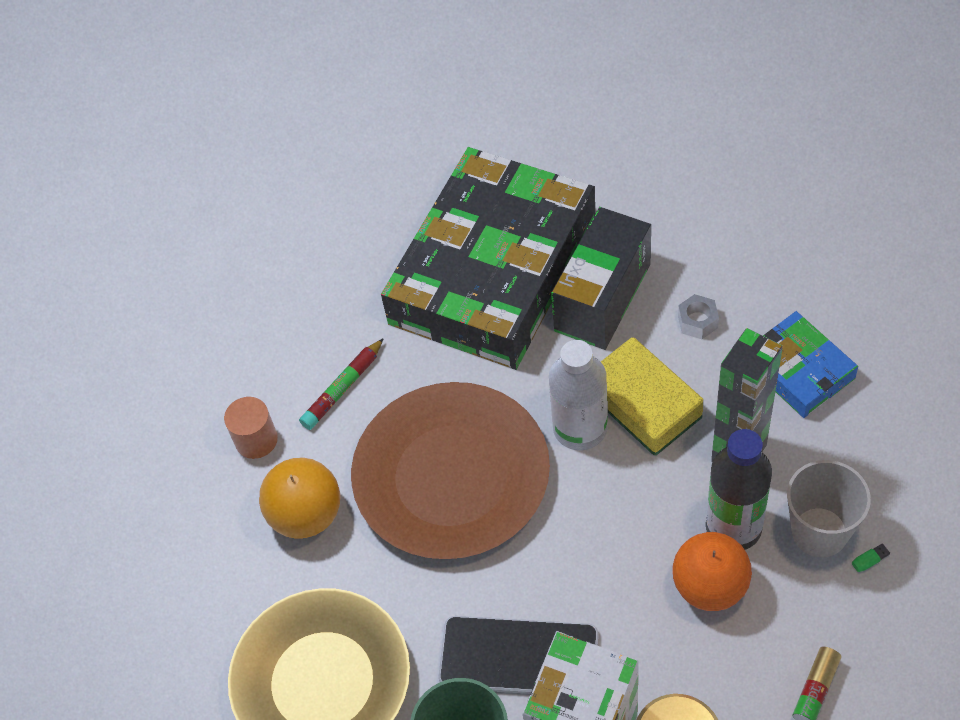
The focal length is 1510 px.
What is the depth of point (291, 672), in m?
1.423
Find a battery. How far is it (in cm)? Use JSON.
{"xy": [817, 684], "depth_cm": 135.8}
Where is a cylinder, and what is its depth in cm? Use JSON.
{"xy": [251, 427], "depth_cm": 151.5}
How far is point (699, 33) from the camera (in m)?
1.814
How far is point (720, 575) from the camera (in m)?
1.375
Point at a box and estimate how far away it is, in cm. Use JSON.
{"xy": [601, 277], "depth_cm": 154.7}
